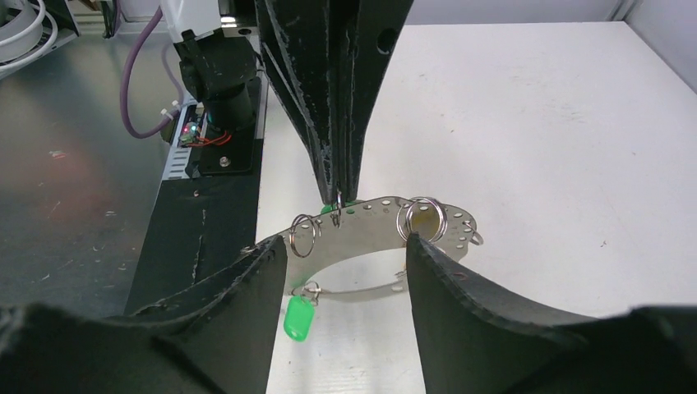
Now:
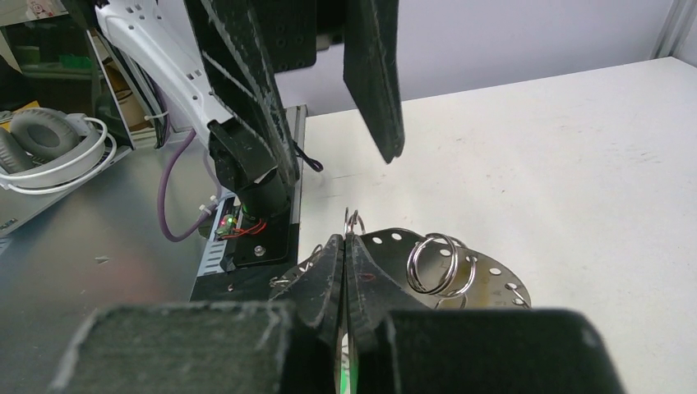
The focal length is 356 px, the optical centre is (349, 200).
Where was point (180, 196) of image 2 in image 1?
[138, 97]
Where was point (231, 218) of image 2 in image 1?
[194, 126]
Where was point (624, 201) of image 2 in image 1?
[547, 152]
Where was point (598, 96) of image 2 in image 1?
[553, 51]
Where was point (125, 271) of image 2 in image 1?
[85, 168]
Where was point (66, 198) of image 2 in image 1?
[0, 81]
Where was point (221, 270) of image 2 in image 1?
[186, 176]
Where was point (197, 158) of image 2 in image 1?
[155, 56]
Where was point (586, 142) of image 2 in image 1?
[531, 95]
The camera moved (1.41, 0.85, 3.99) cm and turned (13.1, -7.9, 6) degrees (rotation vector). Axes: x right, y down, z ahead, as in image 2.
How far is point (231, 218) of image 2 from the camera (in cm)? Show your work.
Match in image 1: (194, 126)
Lens distortion: small
With the camera's turn undone = (194, 126) rotated by (-13.1, 7.9, -6) degrees = (249, 223)
Disparity in x = 249 - 231 = 18 px
Pixels from centre = 249 - 349 = -100 px
Depth = (focal length * move right - pixels from centre * move ahead) / disparity = (356 * 1.41 - (-100) * 3.99) / 18 = (501.96 - (-399)) / 18 = 900.96 / 18 = 50.1 cm
